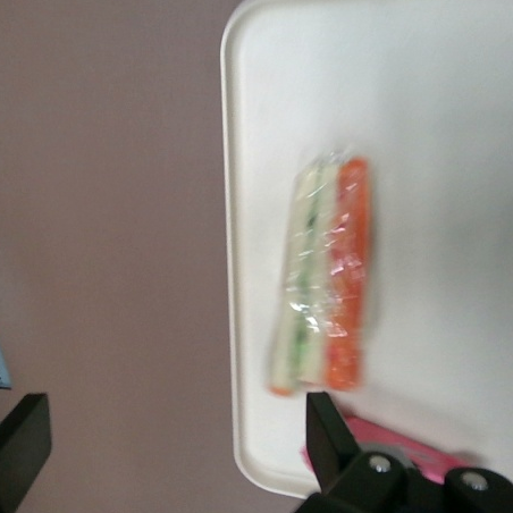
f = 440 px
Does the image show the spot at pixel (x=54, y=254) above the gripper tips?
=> Yes.
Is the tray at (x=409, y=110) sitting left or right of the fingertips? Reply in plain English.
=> Relative to the end effector, the tray at (x=409, y=110) falls on the right.
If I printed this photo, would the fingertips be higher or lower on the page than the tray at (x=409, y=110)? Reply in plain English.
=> The fingertips are lower in the photo.
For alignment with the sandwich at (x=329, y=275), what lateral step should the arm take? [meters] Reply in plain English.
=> Centering the tool tip on the sandwich at (x=329, y=275) calls for a sideways translation of 0.092 meters to the right.
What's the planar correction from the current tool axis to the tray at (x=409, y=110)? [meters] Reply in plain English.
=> In the gripper's own frame, pointing the fingers straight at the tray at (x=409, y=110) calls for a shift of 0.132 meters to the right and 0.122 meters up.
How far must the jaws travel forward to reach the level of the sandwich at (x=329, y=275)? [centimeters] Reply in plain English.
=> The approach-axis offset between the TCP and the sandwich at (x=329, y=275) is 15.0 centimeters.
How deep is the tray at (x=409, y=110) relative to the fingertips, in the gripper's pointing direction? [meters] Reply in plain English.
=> Depth-wise, along the approach, the tray at (x=409, y=110) lies in front of the fingers by 0.129 meters.
